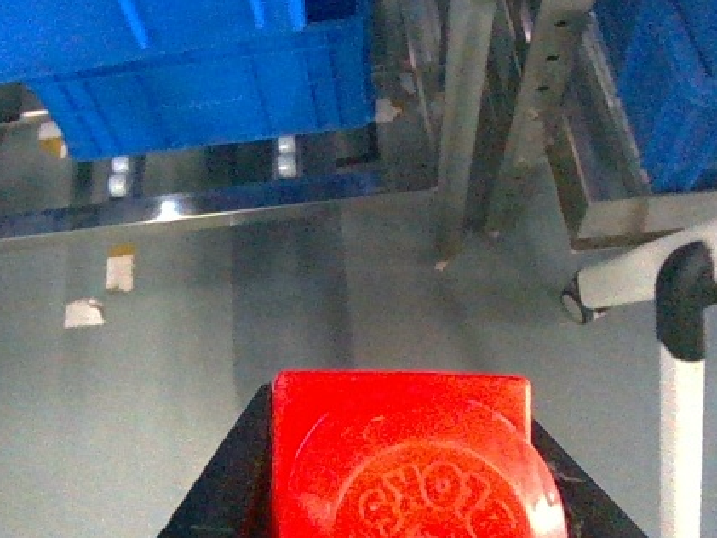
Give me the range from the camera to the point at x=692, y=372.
62.7 centimetres
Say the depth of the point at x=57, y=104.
80.5 centimetres
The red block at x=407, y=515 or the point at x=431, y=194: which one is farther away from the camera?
the point at x=431, y=194
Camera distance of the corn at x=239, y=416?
I can't tell, because I don't see any corn.
